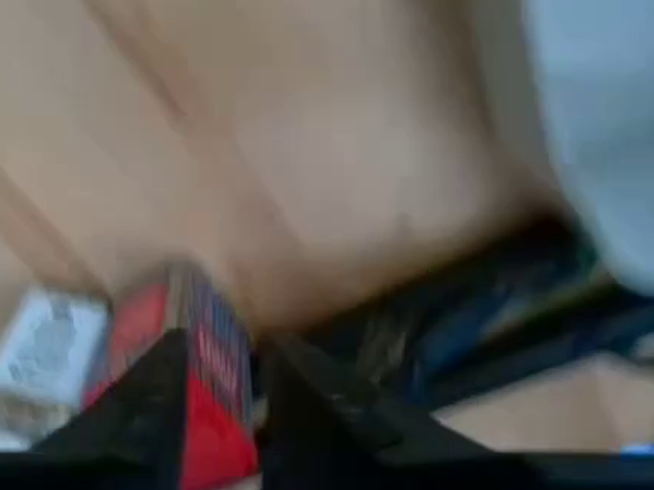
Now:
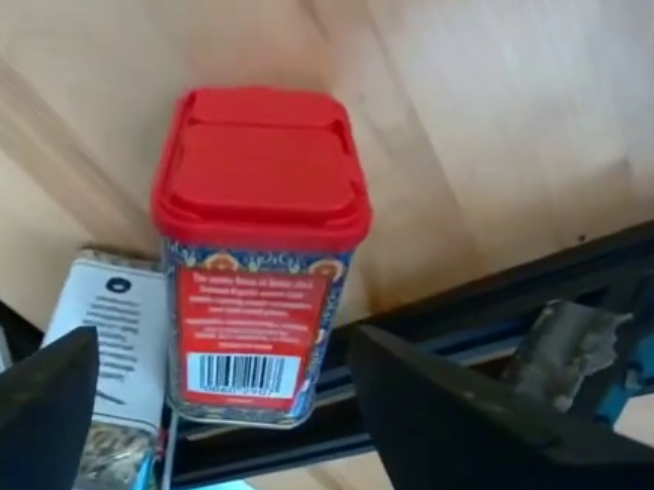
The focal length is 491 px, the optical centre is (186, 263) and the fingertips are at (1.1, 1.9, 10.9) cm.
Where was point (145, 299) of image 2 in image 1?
[77, 325]
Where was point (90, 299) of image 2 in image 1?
[32, 327]
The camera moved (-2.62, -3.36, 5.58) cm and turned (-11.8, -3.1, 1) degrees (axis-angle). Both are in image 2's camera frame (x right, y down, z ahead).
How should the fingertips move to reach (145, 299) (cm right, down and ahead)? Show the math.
Same point in image 1: (77, 325)
Lens distortion: small
Corrected for the turn = (77, 325) rotated by (11.8, 3.1, -1) degrees = (105, 225)
Shift in y = 225 - 299 = -74 px
Pixels from centre = 225 - 263 = -38 px
Depth = (focal length × move down - pixels from centre × move ahead) / shift = (491 × (-3.36) - (-38) × 5.58) / (-74) = (-1649.76 - (-212.04)) / (-74) = -1437.72 / (-74) = 19.4 cm
Right of the camera = (x - centre x) × depth / focal length = (145 - 186) × 19.4 / 491 = -1.6 cm
Down from the camera = (y - centre y) × depth / focal length = (299 - 263) × 19.4 / 491 = 1.4 cm
From the fingertips = (right, down, depth) - fingertips = (-1.6, 1.4, 19.4) - (1.1, 1.9, 10.9) = (-2.7, -0.5, 8.5) cm
Is that point where the fingertips would close? no
